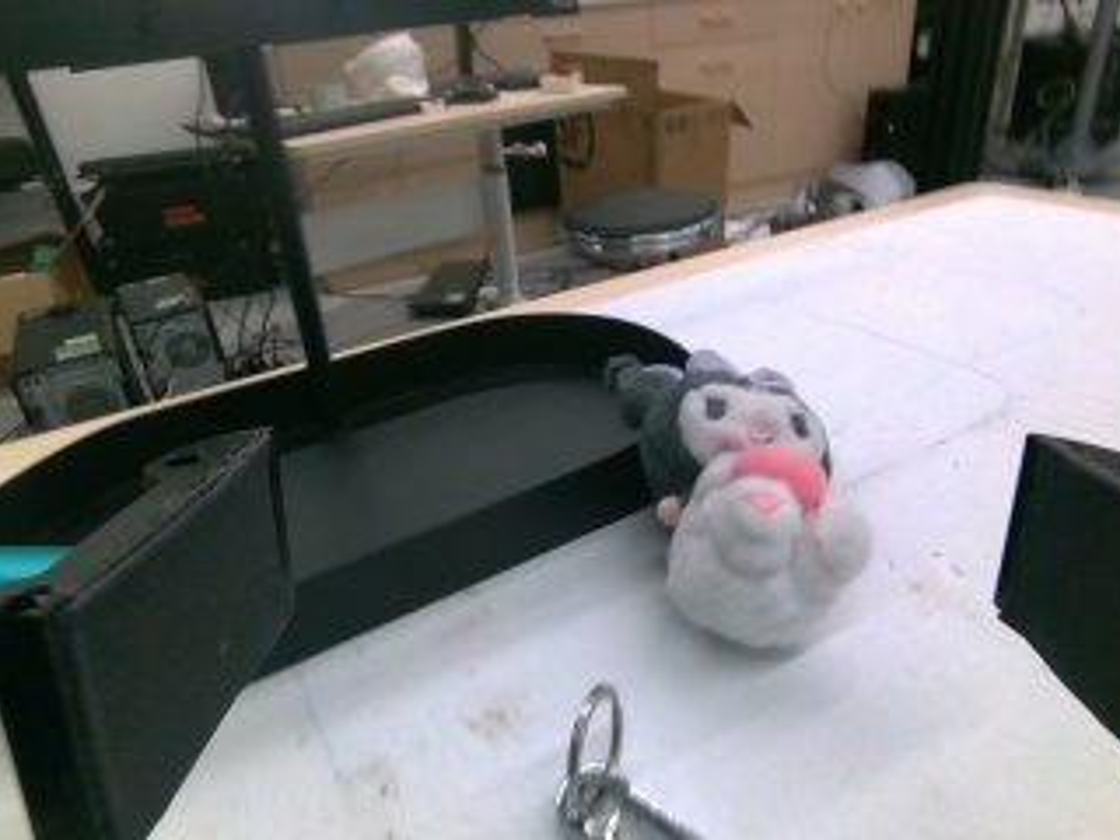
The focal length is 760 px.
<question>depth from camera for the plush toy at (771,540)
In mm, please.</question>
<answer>199mm</answer>
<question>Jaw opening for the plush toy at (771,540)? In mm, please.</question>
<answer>55mm</answer>
